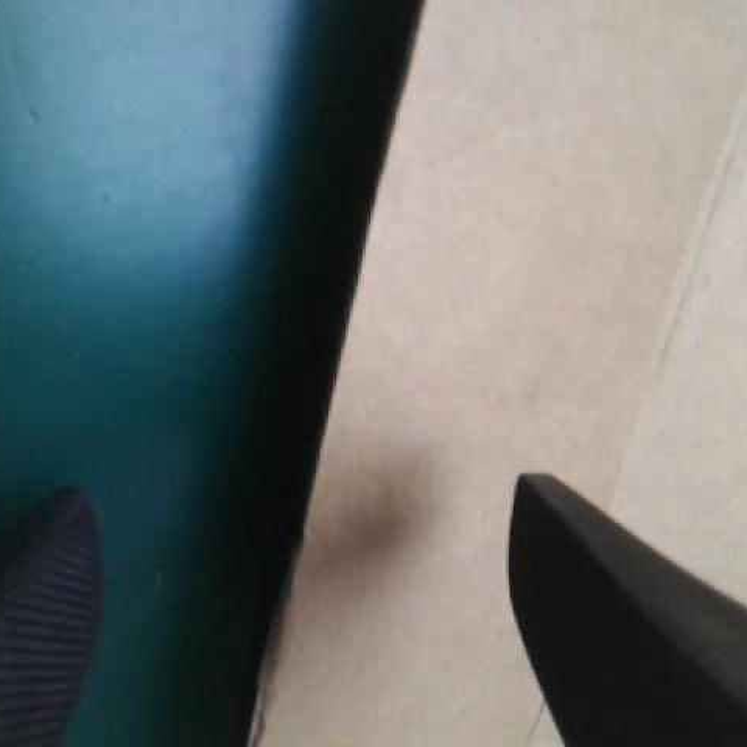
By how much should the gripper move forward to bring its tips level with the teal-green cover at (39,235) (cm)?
1.7 cm
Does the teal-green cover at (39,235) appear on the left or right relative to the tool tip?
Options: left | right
left
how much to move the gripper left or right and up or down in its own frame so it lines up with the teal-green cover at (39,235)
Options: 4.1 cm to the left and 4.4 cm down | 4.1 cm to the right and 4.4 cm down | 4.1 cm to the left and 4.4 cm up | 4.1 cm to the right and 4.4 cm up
4.1 cm to the left and 4.4 cm up
